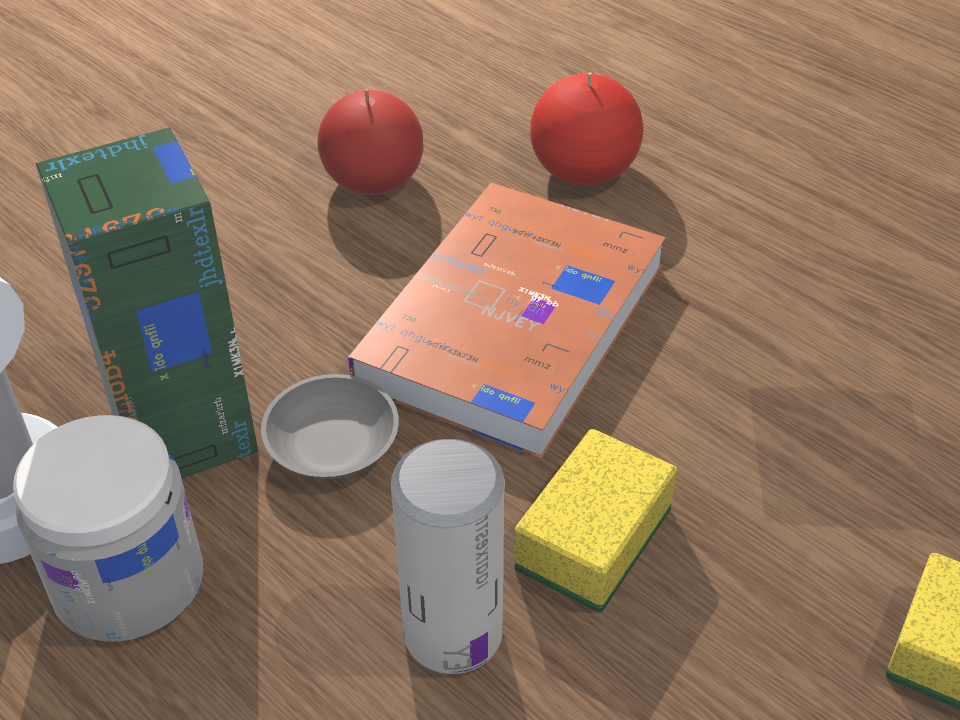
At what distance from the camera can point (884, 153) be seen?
3.301 ft

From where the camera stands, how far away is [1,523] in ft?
2.37

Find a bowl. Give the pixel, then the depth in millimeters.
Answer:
(329, 426), 809 millimeters

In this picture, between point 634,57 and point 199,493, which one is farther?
point 634,57

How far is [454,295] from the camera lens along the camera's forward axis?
85.8cm

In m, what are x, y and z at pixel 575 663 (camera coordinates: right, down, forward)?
(0.050, 0.160, 0.697)

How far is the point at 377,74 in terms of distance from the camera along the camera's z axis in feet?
3.56

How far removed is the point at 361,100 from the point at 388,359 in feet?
0.72

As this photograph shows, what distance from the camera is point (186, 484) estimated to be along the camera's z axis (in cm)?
78.3

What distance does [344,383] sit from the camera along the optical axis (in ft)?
2.69

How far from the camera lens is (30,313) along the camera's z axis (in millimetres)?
887

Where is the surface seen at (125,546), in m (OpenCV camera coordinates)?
(-0.176, 0.092, 0.653)

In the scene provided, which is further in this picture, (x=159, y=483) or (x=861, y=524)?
(x=861, y=524)

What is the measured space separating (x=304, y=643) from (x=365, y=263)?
30.7cm

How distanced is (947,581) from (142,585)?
41.8 cm

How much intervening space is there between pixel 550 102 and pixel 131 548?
0.46 meters

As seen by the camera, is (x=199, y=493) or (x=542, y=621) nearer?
(x=542, y=621)

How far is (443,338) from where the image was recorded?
830mm

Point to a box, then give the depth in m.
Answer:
(153, 294), 0.685 m
